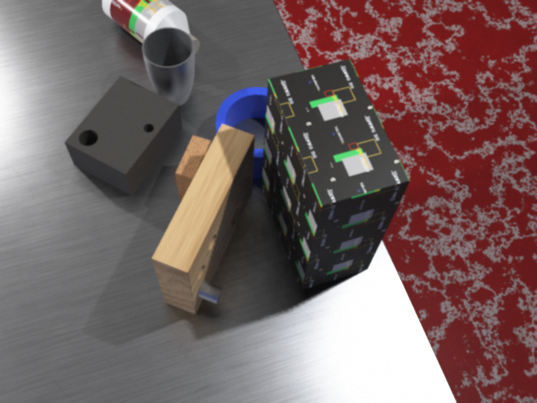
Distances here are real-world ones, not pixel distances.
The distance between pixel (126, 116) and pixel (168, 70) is 7.2 cm.
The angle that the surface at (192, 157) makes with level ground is 0 deg.
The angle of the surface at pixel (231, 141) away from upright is 90 deg.
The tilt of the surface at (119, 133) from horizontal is 0 deg.
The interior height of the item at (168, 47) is 8.7 cm.
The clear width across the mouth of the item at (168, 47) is 5.6 cm.
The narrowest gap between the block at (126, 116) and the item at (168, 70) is 1.0 cm.
